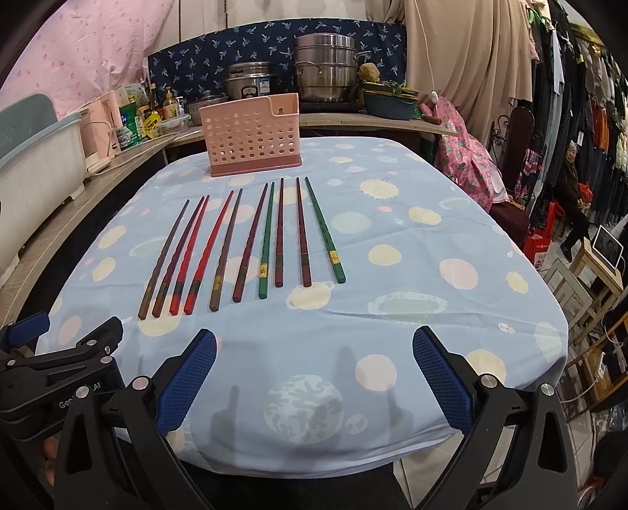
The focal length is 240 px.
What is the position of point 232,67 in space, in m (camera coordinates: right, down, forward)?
(-0.365, -0.863, 0.761)

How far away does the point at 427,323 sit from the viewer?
18.5 centimetres

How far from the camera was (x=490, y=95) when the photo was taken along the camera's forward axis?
2.773 ft

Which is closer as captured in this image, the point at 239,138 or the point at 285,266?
the point at 285,266

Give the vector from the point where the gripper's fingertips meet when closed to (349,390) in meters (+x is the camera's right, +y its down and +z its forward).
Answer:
(0.022, 0.050, 0.019)

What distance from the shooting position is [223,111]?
0.356m

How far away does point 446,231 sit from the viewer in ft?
0.919

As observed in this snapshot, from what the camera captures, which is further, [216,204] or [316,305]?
[216,204]

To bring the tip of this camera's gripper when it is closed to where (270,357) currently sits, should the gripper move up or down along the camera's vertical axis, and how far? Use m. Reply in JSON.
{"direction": "down", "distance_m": 0.033}

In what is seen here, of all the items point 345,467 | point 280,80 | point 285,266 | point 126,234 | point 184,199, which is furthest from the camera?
point 280,80

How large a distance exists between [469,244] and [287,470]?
0.299 m

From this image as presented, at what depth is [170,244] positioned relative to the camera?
279 mm

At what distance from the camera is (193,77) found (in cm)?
92.4

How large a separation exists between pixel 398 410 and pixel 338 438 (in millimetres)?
44

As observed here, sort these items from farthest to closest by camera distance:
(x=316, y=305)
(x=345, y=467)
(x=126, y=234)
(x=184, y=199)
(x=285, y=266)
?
(x=184, y=199) > (x=126, y=234) > (x=285, y=266) > (x=316, y=305) > (x=345, y=467)

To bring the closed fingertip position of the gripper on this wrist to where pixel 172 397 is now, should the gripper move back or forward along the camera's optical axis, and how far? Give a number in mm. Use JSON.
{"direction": "back", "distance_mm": 64}

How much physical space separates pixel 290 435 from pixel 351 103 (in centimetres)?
109.4

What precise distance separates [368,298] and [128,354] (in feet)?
0.753

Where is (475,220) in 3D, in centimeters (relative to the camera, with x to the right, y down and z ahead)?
(23.4, -6.3, 29.9)

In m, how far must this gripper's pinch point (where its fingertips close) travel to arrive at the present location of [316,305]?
0.077

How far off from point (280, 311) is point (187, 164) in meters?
0.542

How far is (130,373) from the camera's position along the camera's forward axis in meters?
0.149

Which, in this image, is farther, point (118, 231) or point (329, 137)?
point (329, 137)

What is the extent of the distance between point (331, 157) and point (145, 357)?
0.485 metres

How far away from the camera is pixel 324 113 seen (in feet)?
2.855

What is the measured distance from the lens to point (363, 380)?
0.154 metres

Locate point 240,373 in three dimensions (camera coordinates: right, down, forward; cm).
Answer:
(-5.5, 8.0, 15.9)
